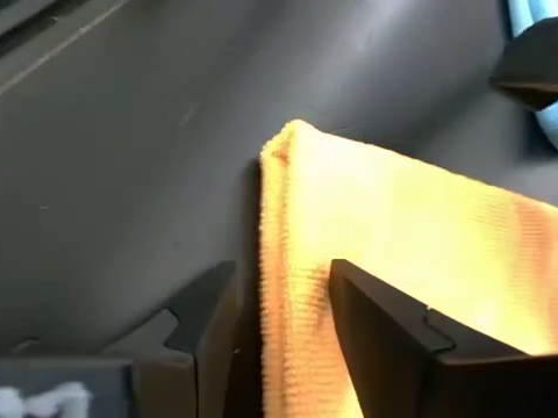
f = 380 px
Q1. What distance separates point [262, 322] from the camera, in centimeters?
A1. 10.8 cm

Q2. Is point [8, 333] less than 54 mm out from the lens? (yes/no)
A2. No

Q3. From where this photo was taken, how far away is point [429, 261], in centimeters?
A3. 13.3 cm

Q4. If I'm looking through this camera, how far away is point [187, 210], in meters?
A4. 0.118 m

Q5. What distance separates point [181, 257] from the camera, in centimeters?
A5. 11.2 cm

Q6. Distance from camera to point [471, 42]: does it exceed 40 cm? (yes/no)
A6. No

